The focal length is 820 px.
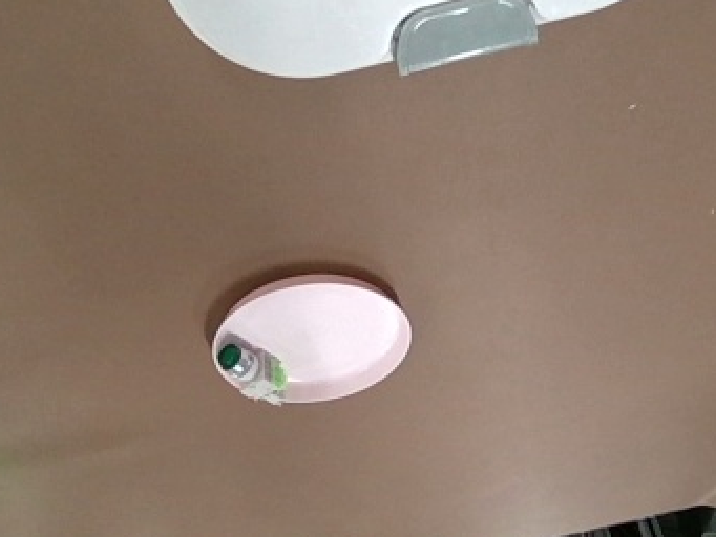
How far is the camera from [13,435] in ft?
2.739

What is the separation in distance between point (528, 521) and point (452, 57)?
3.232 ft

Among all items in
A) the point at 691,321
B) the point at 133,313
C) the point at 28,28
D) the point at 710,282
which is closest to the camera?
the point at 28,28

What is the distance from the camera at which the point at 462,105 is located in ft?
1.947

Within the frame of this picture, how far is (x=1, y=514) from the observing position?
957mm

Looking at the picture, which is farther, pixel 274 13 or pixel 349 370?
pixel 349 370

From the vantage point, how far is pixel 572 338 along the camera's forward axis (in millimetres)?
846

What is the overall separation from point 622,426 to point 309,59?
31.48 inches

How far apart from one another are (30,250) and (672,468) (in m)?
0.915

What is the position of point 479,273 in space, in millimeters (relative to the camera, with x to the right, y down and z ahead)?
(112, 5, 742)

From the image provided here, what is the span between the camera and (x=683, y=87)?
606 mm

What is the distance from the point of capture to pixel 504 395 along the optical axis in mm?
915

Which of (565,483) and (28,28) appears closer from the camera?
(28,28)

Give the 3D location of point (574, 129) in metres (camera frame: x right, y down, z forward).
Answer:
(0.167, -0.107, 0.625)

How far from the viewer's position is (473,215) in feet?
2.238

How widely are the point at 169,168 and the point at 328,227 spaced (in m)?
0.138

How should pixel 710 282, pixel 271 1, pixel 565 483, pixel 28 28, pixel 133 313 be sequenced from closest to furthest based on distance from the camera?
pixel 271 1, pixel 28 28, pixel 133 313, pixel 710 282, pixel 565 483

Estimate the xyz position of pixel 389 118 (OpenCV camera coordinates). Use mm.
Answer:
(23, -108, 593)

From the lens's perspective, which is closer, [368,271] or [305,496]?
[368,271]

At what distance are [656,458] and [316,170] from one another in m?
0.740

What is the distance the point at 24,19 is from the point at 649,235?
0.534m

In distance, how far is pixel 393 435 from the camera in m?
0.946

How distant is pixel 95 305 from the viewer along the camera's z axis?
0.704 metres
